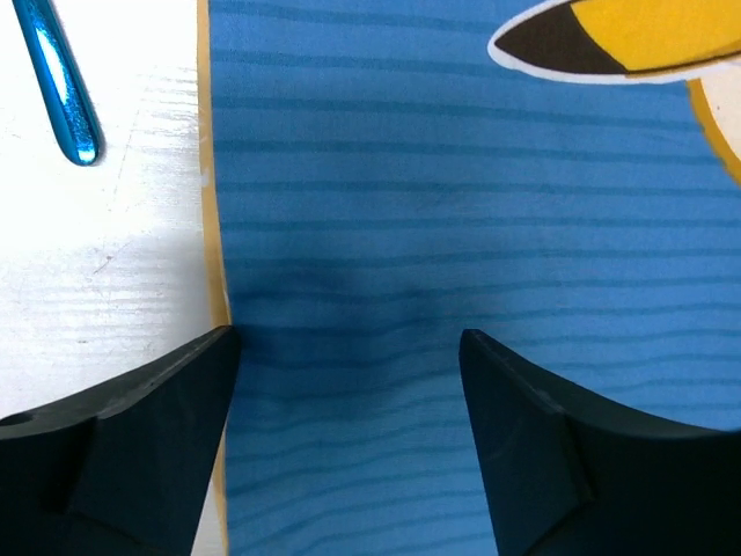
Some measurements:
### Is the blue spoon at <75, 127> to the right of the tool center point of the end effector?
no

### With the blue spoon at <75, 127> as the goal, is the required motion of the cloth at <418, 191> to the left or to the right in the image?
left

### Quick check: if the gripper pushes 60 mm straight ahead, do the fingertips go beyond the blue spoon at <75, 127>?
yes

